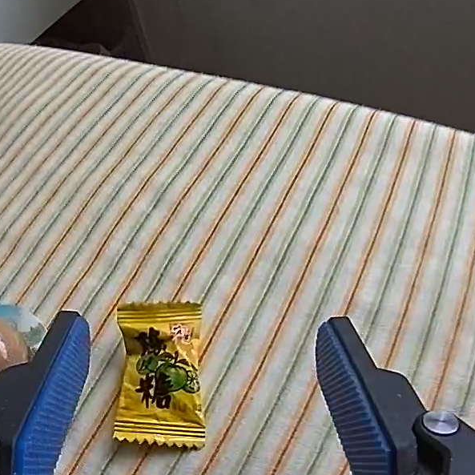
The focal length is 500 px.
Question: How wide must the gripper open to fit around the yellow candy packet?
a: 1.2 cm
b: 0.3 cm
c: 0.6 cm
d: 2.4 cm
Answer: d: 2.4 cm

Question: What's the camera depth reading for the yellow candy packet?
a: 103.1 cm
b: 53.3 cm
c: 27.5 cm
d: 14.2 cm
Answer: d: 14.2 cm

